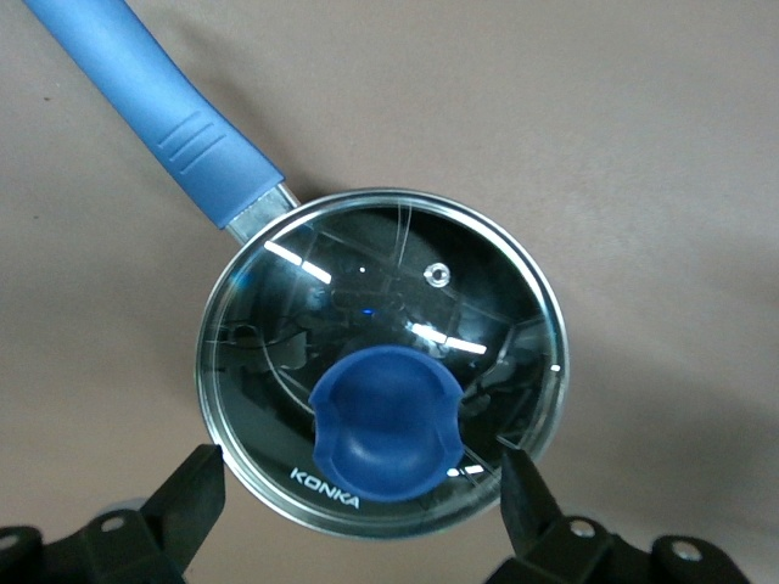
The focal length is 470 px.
[INFO] deeper object, the lid seen at <360, 270> vs the blue knob: the lid
[INFO] the lid seen at <360, 270> - width: 0.170 meters
[INFO] the blue knob width across: 0.052 meters
